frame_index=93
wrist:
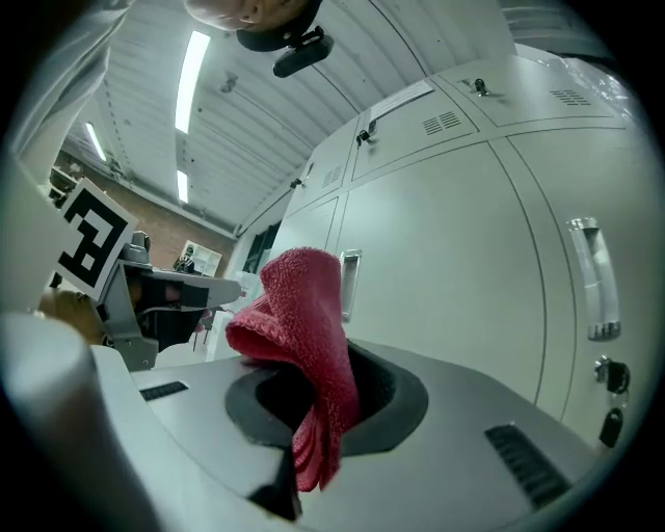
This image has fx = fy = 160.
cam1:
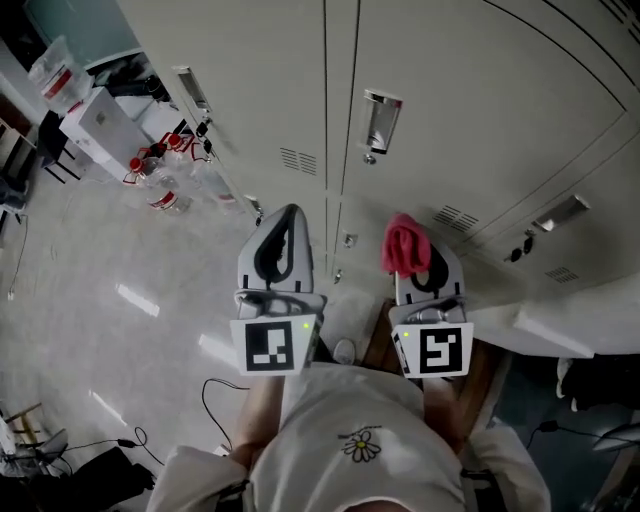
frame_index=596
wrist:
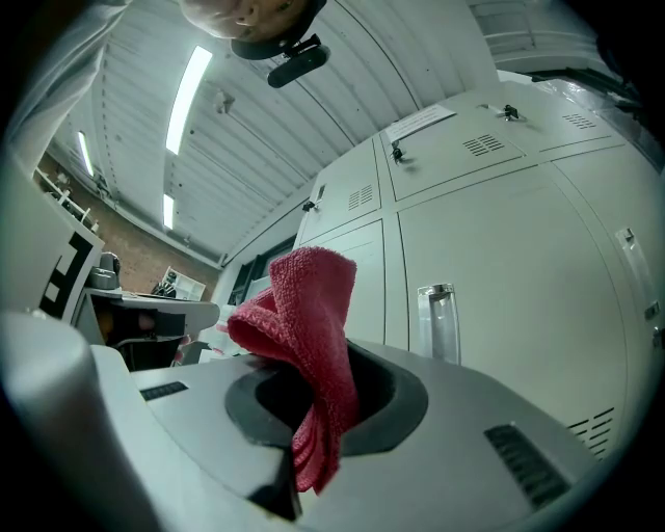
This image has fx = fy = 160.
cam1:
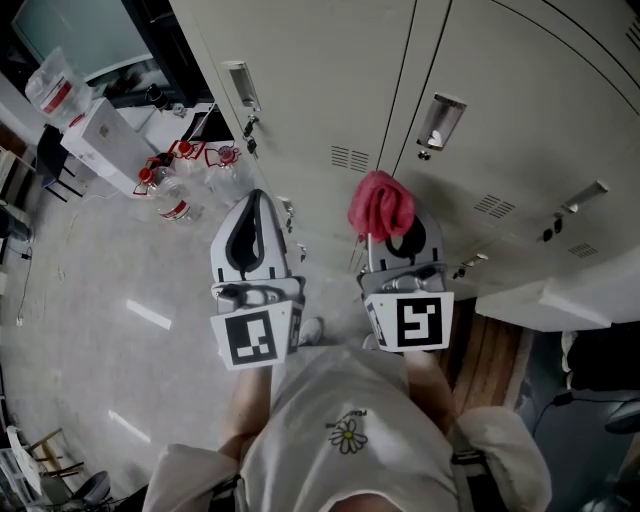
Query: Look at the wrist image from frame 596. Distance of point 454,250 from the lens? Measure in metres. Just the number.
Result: 0.17
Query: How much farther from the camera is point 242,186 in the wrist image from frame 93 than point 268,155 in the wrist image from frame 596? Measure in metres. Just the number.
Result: 0.95
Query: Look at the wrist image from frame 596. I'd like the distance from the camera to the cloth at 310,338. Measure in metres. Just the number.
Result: 0.07
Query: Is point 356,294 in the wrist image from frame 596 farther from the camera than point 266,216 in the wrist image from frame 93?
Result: no
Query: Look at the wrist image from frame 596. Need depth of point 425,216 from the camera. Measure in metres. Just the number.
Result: 0.22
